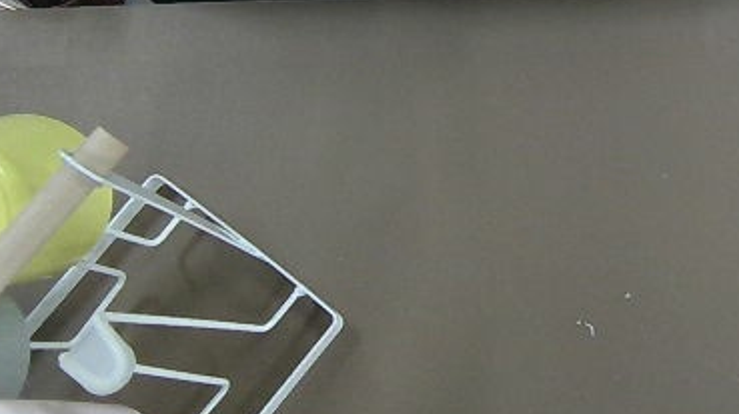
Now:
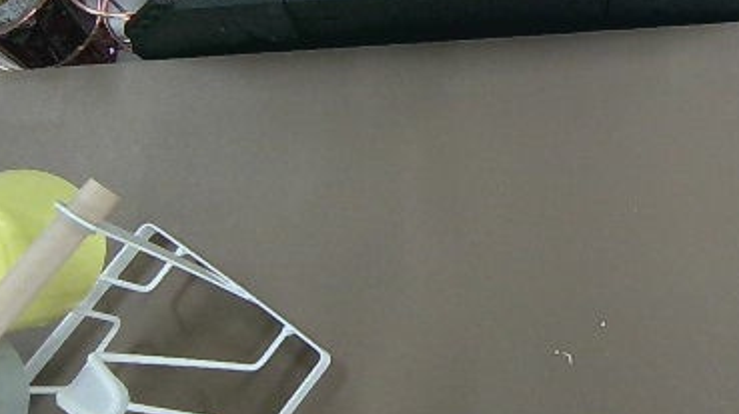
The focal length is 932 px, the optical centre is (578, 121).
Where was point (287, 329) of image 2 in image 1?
[299, 289]
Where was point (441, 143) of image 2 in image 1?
[464, 100]
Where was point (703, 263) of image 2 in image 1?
[735, 235]
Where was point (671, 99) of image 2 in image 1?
[706, 62]
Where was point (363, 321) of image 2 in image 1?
[378, 282]
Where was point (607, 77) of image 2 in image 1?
[640, 37]
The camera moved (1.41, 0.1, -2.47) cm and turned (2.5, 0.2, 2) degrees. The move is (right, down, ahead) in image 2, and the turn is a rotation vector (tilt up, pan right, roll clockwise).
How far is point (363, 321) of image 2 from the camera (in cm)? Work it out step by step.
Same point in image 1: (378, 282)
Lens distortion: small
With the camera's turn undone = (378, 282) rotated by (-2.5, -0.2, -2) degrees = (379, 331)
Shift in x = 379 - 363 = 16 px
Pixels from centre = 379 - 578 = -199 px
Depth = (focal length * move right - pixels from centre * move ahead) / shift = (932 * 1.41 - (-199) * (-2.47)) / 16 = (1314.12 - 491.53) / 16 = 822.59 / 16 = 51.4 cm
